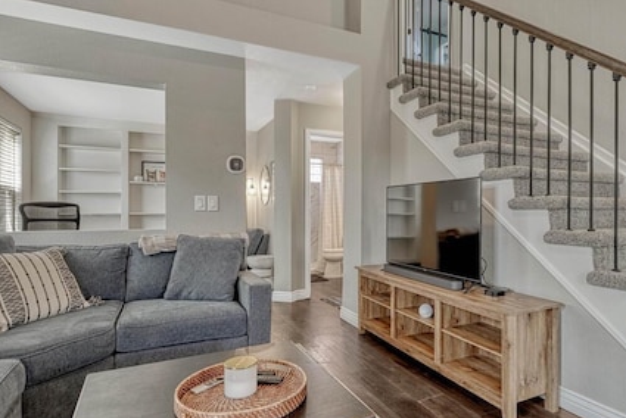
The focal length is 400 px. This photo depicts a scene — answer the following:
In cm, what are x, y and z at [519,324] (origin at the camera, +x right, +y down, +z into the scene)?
(105, 59, 191)

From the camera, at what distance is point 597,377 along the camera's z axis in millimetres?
1865

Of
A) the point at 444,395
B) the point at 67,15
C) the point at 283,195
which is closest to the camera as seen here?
the point at 444,395

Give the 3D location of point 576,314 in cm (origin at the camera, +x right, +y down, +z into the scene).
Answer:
(142, 57, 198)

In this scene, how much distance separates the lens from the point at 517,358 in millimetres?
1911

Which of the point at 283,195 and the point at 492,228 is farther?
the point at 283,195

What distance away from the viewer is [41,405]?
2027 millimetres

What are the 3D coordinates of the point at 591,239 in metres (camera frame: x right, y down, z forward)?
(1.42, 0.15, 1.86)

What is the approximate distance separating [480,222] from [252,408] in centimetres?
164

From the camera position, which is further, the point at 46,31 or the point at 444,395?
the point at 46,31

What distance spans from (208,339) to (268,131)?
4.29m

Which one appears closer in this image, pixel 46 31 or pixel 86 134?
pixel 46 31

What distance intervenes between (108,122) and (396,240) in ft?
17.6

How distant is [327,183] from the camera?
6.76 m

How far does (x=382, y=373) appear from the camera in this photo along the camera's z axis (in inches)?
104

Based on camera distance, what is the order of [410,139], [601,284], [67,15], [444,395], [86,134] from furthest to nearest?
1. [86,134]
2. [410,139]
3. [67,15]
4. [444,395]
5. [601,284]

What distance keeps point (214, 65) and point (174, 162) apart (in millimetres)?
929

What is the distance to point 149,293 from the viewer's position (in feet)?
9.72

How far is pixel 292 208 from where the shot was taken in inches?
199

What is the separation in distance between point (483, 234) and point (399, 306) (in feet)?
2.69

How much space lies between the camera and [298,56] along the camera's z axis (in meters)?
3.46

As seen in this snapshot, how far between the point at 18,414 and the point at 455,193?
2.44 meters

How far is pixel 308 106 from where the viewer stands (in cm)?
522
